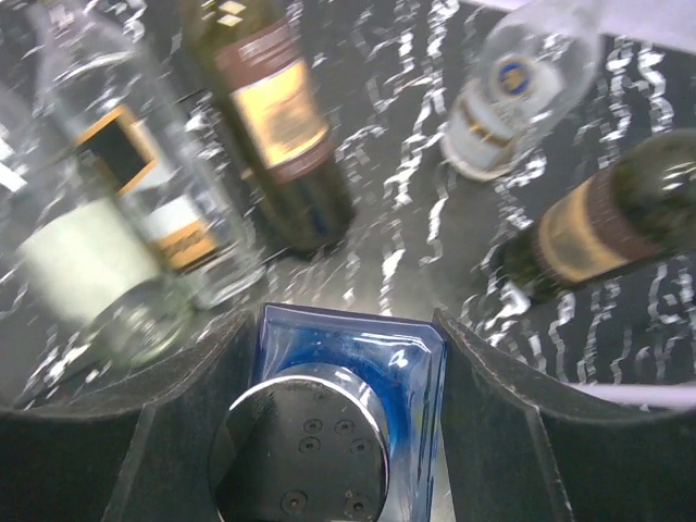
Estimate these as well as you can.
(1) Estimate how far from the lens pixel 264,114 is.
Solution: 30.0cm.
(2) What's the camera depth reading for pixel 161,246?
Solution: 31.6cm.
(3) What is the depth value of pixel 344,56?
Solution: 48.0cm.
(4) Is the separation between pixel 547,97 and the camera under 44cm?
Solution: Yes.
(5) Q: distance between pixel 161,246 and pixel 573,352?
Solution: 38.2cm.
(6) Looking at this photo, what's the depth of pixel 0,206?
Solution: 26.5cm.
